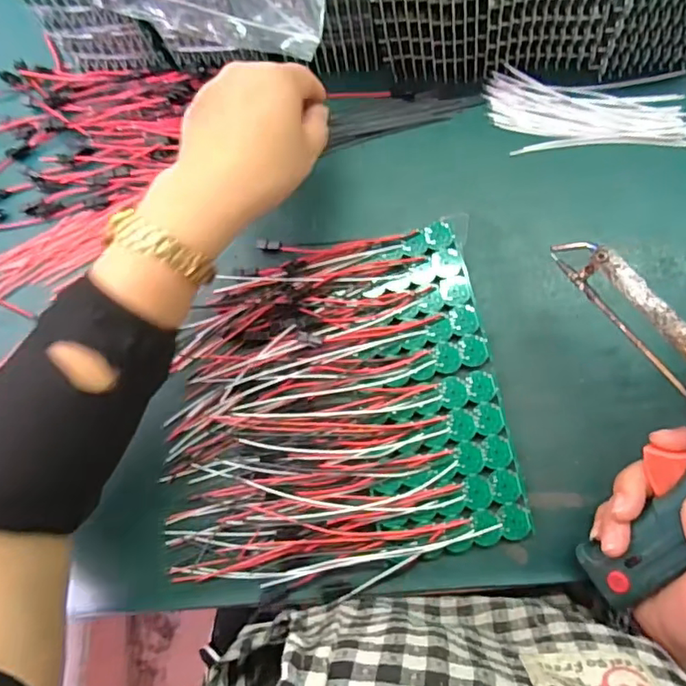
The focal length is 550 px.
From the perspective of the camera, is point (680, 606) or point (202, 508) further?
point (202, 508)

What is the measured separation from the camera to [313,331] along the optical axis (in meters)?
0.37

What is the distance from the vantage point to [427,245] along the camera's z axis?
390 millimetres

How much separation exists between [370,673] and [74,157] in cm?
42.8

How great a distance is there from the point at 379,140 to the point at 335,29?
3.30 inches

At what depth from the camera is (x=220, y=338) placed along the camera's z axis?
396 mm

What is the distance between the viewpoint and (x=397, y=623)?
250 mm

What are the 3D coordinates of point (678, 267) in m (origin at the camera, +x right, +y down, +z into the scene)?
(0.238, -0.053, 0.368)

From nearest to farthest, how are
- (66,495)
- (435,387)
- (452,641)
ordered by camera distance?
1. (452,641)
2. (66,495)
3. (435,387)

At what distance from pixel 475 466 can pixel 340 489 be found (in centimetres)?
8.8

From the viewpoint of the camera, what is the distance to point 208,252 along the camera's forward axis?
30.9 centimetres

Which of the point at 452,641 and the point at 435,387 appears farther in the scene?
the point at 435,387

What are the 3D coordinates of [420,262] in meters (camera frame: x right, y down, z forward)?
(0.057, -0.057, 0.389)

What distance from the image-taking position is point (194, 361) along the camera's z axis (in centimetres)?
40.2

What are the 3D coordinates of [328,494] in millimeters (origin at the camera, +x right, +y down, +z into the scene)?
(-8, 97, 352)

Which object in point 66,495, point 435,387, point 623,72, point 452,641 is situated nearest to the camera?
point 452,641

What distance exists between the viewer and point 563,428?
356 millimetres

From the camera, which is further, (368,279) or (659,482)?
(368,279)

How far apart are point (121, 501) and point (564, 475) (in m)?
0.30

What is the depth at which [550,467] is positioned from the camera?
1.148 feet

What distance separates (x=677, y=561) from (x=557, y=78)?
0.36 metres

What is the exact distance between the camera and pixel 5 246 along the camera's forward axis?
17.83 inches

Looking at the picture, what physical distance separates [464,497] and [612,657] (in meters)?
0.12
